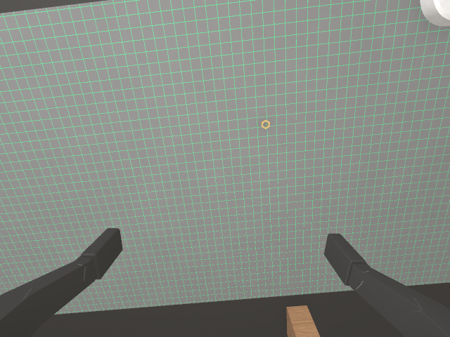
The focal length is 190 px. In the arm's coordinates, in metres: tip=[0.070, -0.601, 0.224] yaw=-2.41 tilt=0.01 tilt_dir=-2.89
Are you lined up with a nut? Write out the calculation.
Nut: pixel (268, 125)
Going straight down, the gripper lands at: (223, 149)
Gap right in the image ≈ 0.071 m
Gap up in the image ≈ 0.041 m
Image right, in the arm's axes = (cos(yaw), sin(yaw)) = (cos(-2.41), sin(-2.41)) = (-0.744, -0.668)
Image up, in the arm's axes = (-sin(yaw), cos(yaw)) = (0.668, -0.744)
Move = gap right × image right + gap up × image up = 0.071 × (-0.744, -0.668) + 0.041 × (0.668, -0.744) = (-0.025, -0.078) m
New position = tip + move = (0.070, -0.601) + (-0.025, -0.078) = (0.045, -0.679) m
Length of the move = √((-0.025)² + (-0.078)²) = 0.082 m
Lined up (within 0.02 m)? 0.082 ≥ 0.02, so no
